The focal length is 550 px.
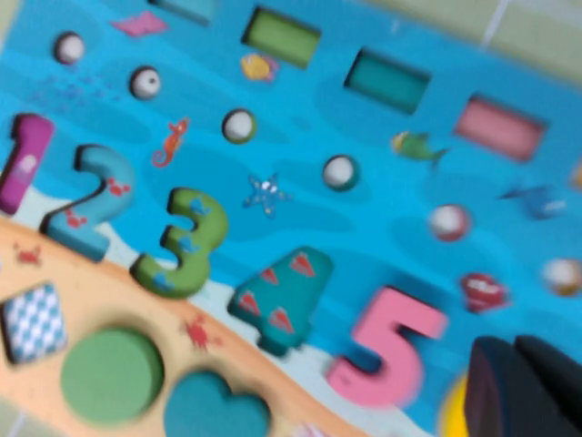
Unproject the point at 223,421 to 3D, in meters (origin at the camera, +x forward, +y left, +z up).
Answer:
(0.179, 0.020, -0.063)

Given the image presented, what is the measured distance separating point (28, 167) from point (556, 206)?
7.00 inches

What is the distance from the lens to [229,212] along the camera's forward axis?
185 millimetres

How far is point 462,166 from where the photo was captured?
0.568 ft

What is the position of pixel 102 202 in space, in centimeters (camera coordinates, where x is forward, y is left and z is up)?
(19.4, 6.4, 0.8)

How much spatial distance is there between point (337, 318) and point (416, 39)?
0.305 feet

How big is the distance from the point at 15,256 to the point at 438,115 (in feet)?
0.509

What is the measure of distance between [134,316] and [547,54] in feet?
0.540

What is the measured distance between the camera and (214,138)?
18.6 centimetres

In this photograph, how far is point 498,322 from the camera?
0.568 feet

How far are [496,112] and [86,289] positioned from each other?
14.9 cm

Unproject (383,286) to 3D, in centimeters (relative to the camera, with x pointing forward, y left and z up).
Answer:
(17.6, -3.2, -2.0)

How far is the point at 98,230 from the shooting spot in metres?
0.194

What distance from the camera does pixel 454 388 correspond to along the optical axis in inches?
6.93

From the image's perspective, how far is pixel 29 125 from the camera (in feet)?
0.650

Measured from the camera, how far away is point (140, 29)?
191 millimetres

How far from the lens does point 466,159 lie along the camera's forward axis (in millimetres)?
173

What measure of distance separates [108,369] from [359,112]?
0.391 ft
